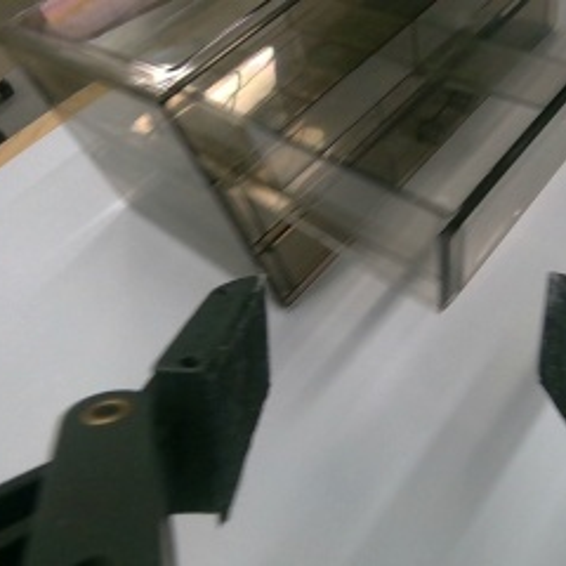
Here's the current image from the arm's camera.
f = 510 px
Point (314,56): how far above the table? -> 84 millimeters.
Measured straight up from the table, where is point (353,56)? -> 74 millimeters.
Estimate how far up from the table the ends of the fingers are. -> 77 millimeters.
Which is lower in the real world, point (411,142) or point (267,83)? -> Point (411,142).
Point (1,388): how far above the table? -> 0 millimeters.
